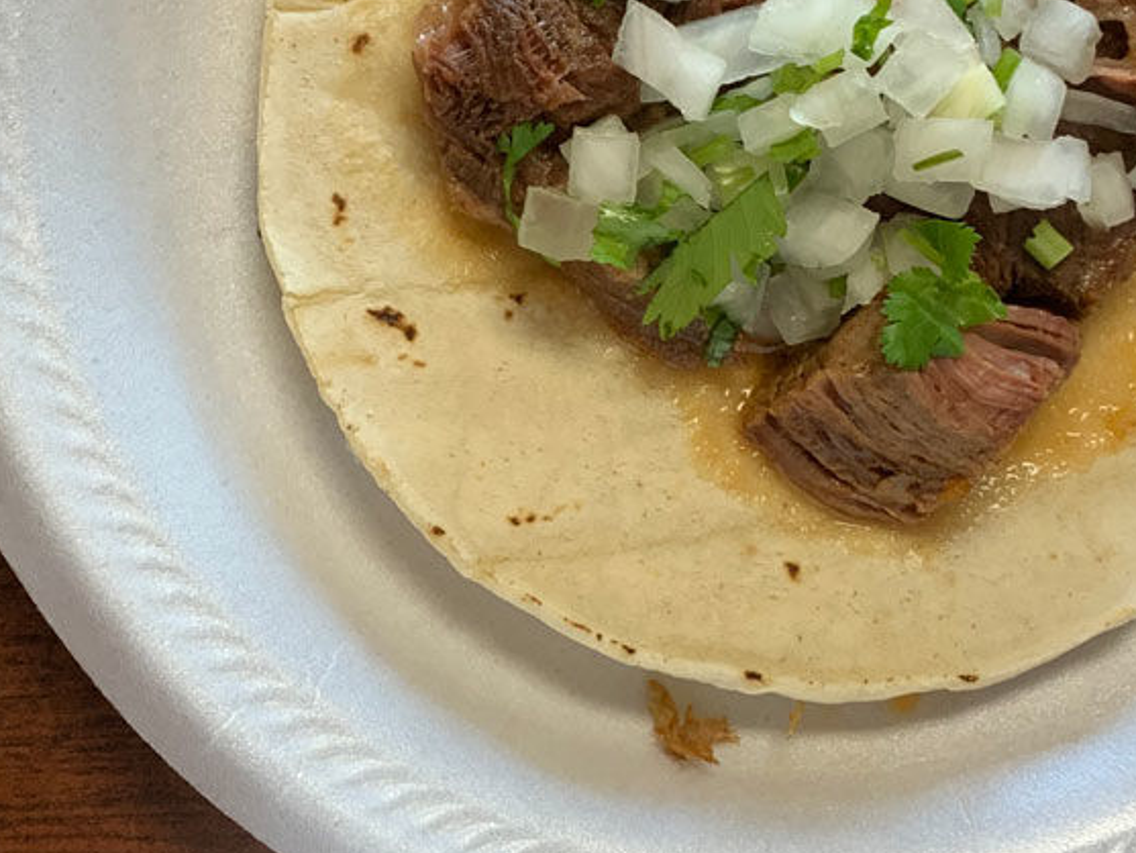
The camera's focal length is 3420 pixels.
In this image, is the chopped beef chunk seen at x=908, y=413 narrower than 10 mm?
No
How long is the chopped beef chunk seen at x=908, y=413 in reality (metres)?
0.044 m
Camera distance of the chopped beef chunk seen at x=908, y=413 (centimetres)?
46.2 cm
